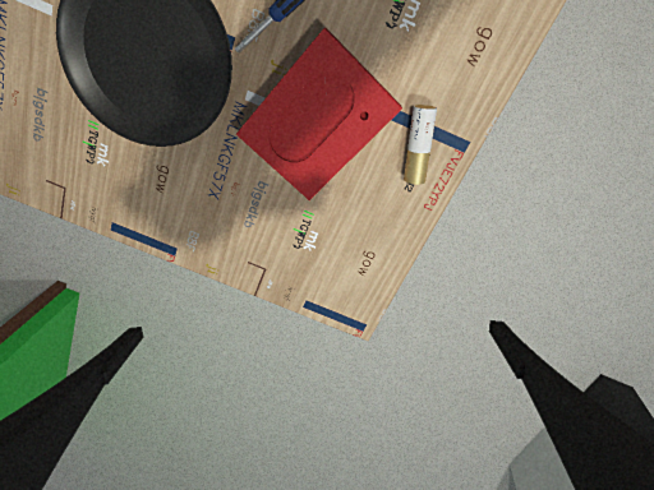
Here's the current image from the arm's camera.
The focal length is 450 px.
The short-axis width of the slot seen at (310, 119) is 46 mm.
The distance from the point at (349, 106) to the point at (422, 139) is 73 mm.
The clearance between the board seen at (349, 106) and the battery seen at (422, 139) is 10 mm.
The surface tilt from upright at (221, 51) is 61°.
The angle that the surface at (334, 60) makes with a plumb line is 90°.
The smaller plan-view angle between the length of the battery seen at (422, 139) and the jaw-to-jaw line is 85°.
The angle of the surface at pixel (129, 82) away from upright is 90°.
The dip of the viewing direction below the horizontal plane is 62°.
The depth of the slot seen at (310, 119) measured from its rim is 4 mm.
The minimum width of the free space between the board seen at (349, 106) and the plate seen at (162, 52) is 22 mm.
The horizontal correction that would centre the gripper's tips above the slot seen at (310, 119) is 46 mm.
